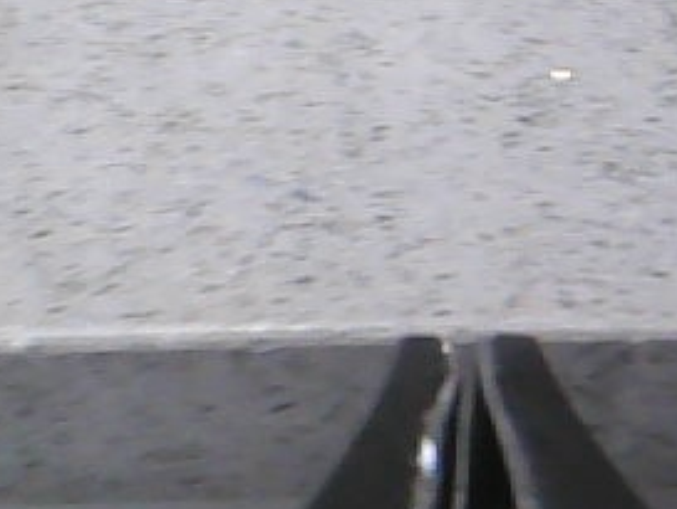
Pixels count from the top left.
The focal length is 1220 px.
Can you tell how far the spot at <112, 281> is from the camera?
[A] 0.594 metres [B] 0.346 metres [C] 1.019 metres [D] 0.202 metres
[D] 0.202 metres
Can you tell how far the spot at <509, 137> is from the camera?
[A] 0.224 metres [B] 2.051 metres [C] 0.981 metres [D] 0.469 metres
[A] 0.224 metres
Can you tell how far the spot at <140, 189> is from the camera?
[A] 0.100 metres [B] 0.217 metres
[B] 0.217 metres
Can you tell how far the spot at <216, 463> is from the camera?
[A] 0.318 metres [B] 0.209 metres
[B] 0.209 metres
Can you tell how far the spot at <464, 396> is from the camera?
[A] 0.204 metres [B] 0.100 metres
[B] 0.100 metres
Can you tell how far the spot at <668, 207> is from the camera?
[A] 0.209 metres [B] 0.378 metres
[A] 0.209 metres
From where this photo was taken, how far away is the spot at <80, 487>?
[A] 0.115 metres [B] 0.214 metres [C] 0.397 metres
[B] 0.214 metres
